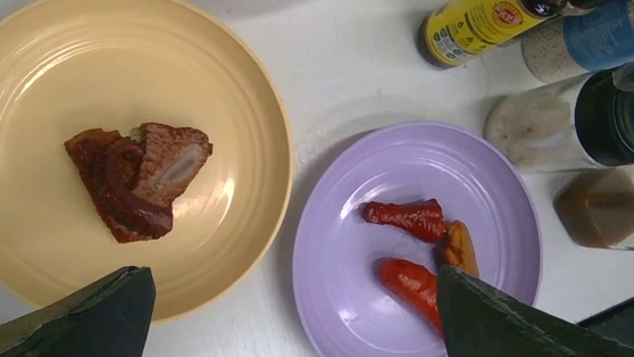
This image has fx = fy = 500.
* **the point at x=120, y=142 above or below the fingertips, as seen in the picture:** above
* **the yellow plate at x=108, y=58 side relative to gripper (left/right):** left
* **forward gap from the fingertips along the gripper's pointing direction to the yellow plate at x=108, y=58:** 18.6 centimeters
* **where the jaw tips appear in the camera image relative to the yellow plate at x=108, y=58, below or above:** below
